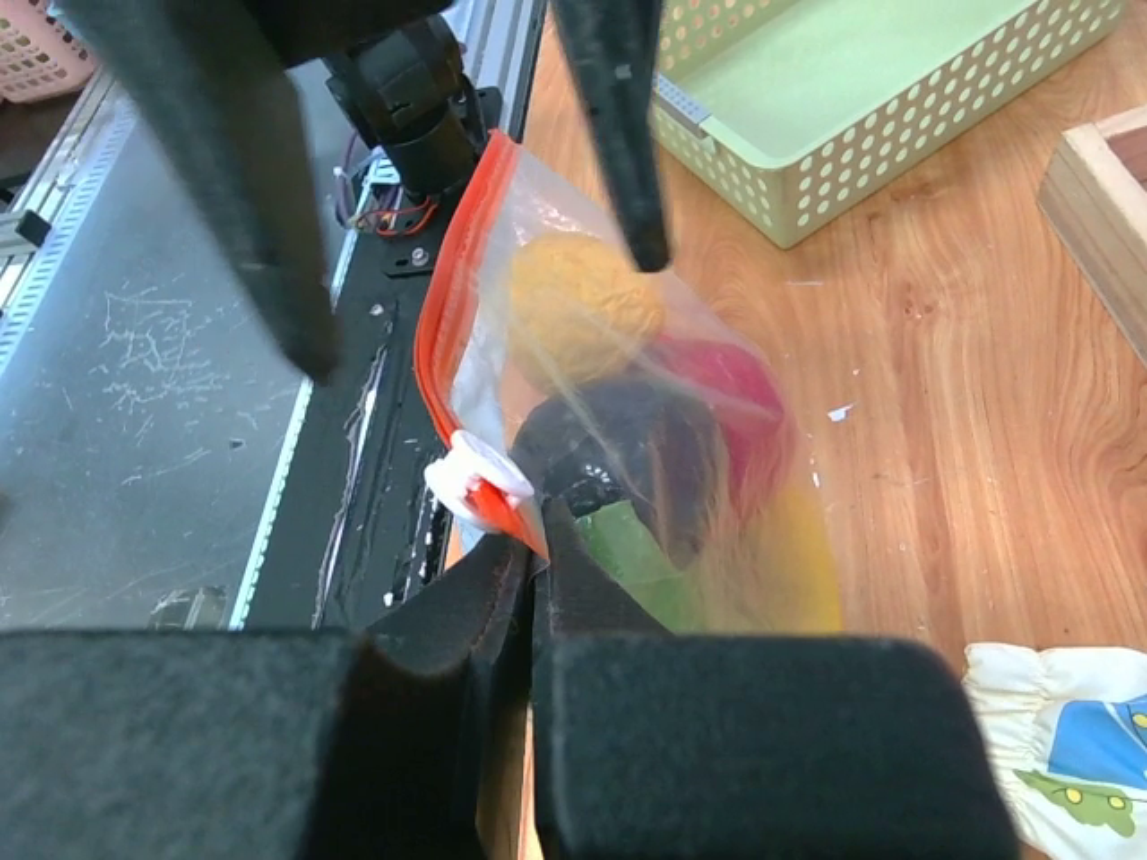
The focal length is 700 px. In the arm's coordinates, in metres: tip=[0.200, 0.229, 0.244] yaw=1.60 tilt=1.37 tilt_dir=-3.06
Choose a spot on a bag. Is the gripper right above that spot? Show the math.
Bag: at (583, 384)
Going straight down, the gripper lands at: (670, 680)
Offset right in the picture ~ 0.007 m, after correcting for the viewing angle (in raw pixels, the point is left of the landing spot)
Offset up in the picture ~ 0.039 m
Picture right, in the arm's axes = (cos(yaw), sin(yaw)) = (cos(1.60), sin(1.60)) = (-0.029, 1.000)
Picture up, in the arm's axes = (-sin(yaw), cos(yaw)) = (-1.000, -0.029)
Move = offset right * picture right + offset up * picture up = 0.007 * (-0.029, 1.000) + 0.039 * (-1.000, -0.029) = (-0.039, 0.006) m
New position = tip + move = (0.200, 0.229) + (-0.039, 0.006) = (0.161, 0.235) m
Distance to move = sqrt((-0.039)**2 + 0.006**2) = 0.039 m
Lined up (within 0.02 m)? 0.039 >= 0.02, so no
